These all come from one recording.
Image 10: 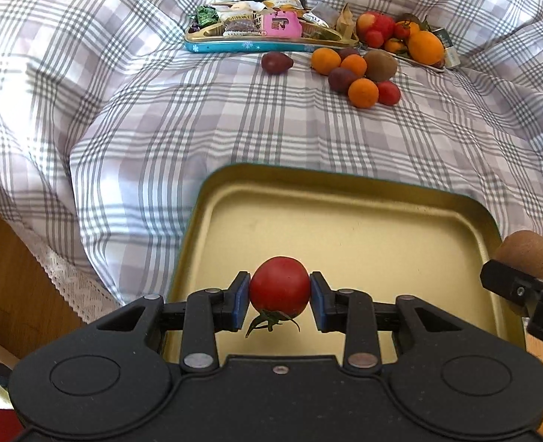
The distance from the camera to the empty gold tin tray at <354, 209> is 26.3 cm.
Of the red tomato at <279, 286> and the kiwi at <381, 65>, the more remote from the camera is the kiwi.
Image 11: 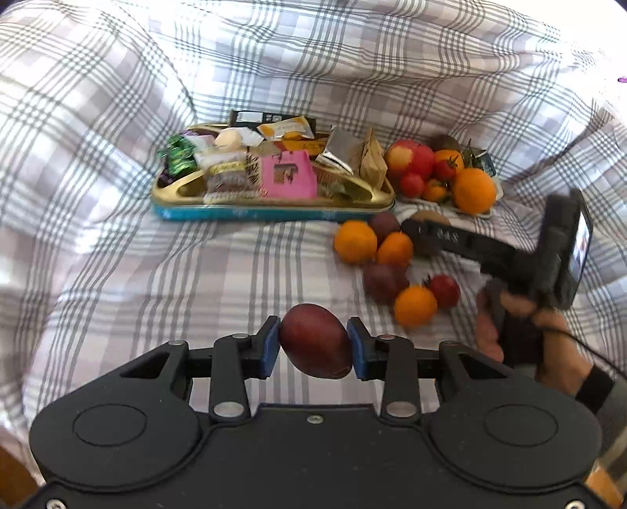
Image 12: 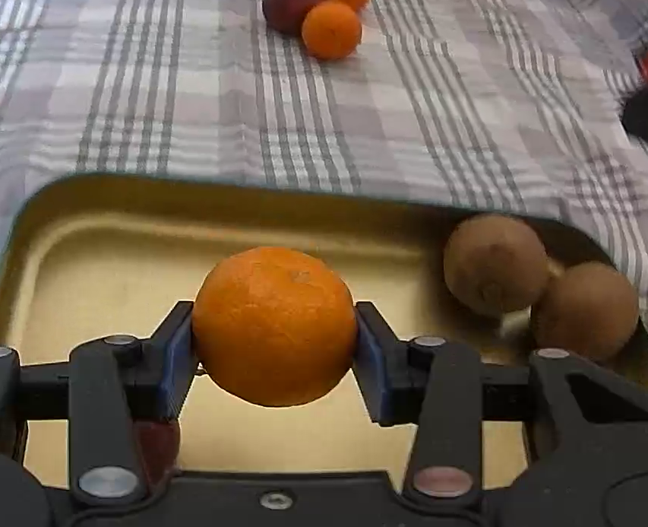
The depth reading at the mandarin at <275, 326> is 12.5 cm.
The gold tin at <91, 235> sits 25.2 cm from the camera.
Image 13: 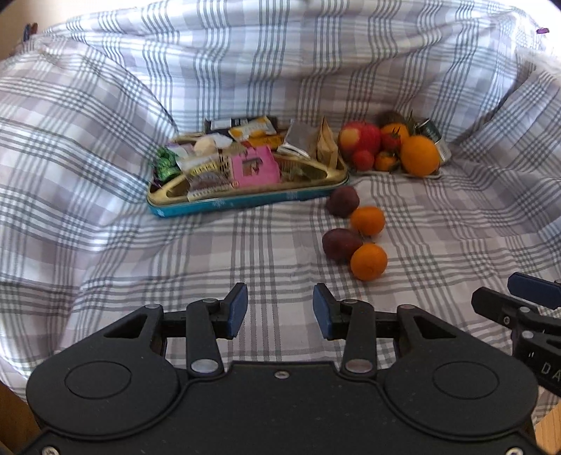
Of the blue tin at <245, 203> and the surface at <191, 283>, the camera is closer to the surface at <191, 283>.
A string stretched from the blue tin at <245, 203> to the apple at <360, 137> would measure 20.7 cm.
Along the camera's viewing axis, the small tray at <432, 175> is 39.2 cm out.
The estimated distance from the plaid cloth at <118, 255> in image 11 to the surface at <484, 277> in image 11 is 42.0 cm.
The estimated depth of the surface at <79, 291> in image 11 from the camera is 21.7 cm.
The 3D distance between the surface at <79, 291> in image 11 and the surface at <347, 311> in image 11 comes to 26.6 cm.
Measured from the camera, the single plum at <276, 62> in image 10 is 33.9 cm away.
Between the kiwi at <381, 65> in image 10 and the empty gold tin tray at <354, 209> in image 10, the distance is 23.8 cm.
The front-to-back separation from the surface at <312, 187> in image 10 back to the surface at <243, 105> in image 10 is 5.1 cm.
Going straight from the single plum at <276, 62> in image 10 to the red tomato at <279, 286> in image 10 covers 32.3 cm.
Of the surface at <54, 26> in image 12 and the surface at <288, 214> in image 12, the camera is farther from the surface at <54, 26> in image 12.
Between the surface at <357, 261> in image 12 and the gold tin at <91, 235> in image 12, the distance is 13.1 cm.
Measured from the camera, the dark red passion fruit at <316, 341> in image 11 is 12.3 cm away.
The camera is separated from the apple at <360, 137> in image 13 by 38.2 cm.
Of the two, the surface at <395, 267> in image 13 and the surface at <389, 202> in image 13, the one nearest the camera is the surface at <395, 267> in image 13.
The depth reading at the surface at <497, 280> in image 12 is 25.8 cm.
